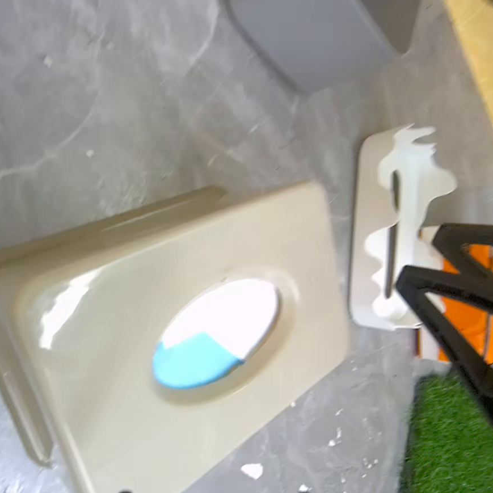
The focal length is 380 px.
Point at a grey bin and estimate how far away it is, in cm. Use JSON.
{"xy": [328, 21], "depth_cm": 25.0}
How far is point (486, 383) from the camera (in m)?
0.18
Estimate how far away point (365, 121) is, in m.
0.40
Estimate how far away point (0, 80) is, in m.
0.20
